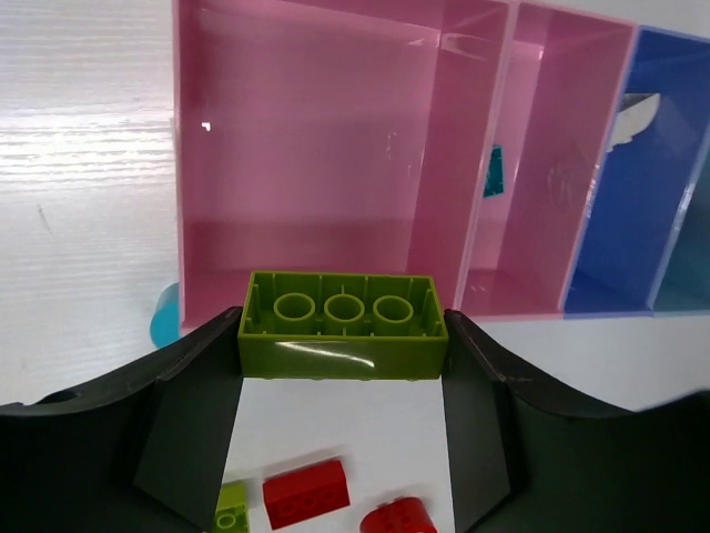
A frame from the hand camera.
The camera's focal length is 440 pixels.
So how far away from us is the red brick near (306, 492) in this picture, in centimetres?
Around 33.2 centimetres.

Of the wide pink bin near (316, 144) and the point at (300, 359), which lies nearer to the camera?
Closer: the point at (300, 359)

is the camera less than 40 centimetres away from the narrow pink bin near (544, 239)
yes

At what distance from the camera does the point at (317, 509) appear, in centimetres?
Looks like 34.0 centimetres.

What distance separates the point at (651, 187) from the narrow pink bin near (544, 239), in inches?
My estimate is 3.3 inches.

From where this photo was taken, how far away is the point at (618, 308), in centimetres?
Somewhere near 29.0 centimetres.

